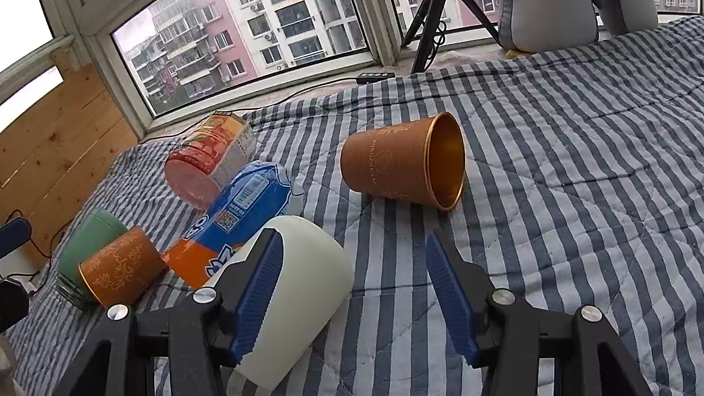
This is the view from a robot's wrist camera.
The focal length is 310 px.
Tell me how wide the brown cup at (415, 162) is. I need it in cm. 5.8 cm
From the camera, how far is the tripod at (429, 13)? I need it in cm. 41.3 cm
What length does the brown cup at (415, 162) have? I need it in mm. 99 mm
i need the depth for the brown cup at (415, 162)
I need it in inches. 8.1 in
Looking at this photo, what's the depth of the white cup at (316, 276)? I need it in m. 0.167 m
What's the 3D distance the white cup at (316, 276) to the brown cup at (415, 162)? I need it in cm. 9.6 cm
